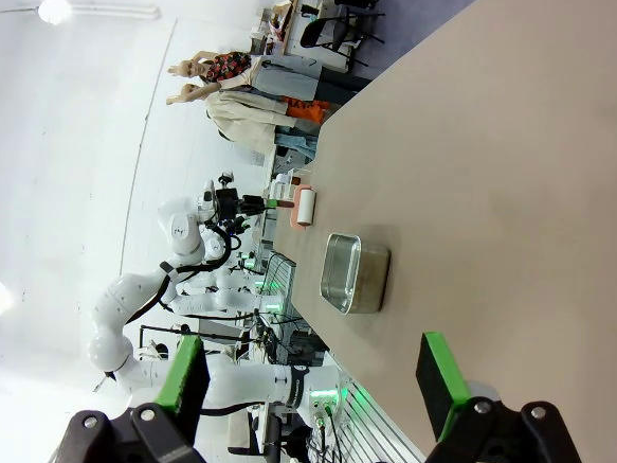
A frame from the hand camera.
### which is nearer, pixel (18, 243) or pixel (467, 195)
Pixel (467, 195).

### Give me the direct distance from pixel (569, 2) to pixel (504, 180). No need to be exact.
About 20 centimetres.

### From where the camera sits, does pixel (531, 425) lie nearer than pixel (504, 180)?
Yes.

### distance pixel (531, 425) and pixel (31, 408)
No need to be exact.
About 472 centimetres.

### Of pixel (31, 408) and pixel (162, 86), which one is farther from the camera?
Pixel (162, 86).

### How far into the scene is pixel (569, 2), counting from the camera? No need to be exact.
About 26 centimetres.

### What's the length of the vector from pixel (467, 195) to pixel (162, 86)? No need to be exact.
About 457 centimetres.

